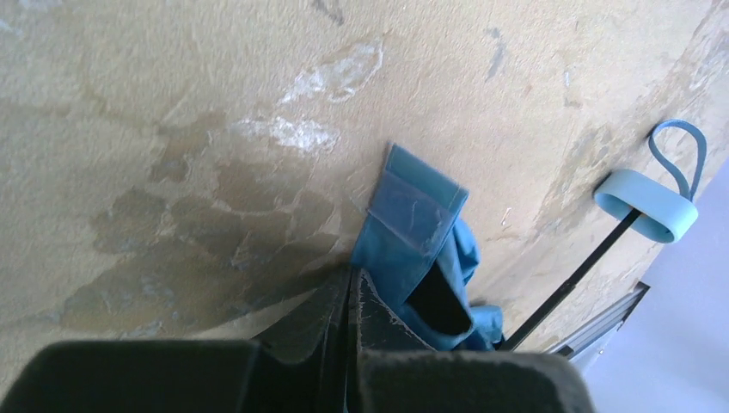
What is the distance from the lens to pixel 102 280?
0.319ft

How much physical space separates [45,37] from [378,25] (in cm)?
7.4

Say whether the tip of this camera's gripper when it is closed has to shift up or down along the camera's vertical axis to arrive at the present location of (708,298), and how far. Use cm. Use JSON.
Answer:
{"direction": "down", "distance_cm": 9.9}

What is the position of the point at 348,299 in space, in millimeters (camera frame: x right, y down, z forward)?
(-6, 26, 105)

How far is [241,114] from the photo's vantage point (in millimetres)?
94

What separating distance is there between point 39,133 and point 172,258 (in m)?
0.044

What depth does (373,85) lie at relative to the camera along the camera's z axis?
11.2 cm

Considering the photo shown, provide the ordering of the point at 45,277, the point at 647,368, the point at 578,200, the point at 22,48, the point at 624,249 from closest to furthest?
the point at 22,48, the point at 45,277, the point at 578,200, the point at 624,249, the point at 647,368

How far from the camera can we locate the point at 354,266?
0.467 feet

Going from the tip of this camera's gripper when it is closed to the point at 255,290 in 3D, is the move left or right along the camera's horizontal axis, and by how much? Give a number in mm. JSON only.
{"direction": "left", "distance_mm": 32}

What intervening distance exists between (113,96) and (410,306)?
0.115 m

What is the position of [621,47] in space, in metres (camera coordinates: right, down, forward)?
(0.123, -0.079, 0.179)

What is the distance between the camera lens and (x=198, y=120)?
8.9 cm

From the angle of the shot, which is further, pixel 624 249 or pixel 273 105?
pixel 624 249

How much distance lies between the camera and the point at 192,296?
116 millimetres

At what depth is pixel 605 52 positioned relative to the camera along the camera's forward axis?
17.3 cm

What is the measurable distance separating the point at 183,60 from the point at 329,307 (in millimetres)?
67

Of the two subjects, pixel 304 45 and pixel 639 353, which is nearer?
pixel 304 45

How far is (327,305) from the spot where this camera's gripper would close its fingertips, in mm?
51

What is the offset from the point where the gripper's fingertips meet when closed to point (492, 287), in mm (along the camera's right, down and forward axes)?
(89, 28, 98)

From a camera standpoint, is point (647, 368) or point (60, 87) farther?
point (647, 368)

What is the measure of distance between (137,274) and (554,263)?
28.5 centimetres

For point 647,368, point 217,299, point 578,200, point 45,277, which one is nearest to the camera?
point 45,277

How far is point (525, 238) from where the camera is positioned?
0.234m

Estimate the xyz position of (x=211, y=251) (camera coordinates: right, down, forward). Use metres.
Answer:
(-0.048, 0.013, 0.111)

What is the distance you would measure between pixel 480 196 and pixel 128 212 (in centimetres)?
14.3

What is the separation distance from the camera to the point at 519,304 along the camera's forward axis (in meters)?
0.294
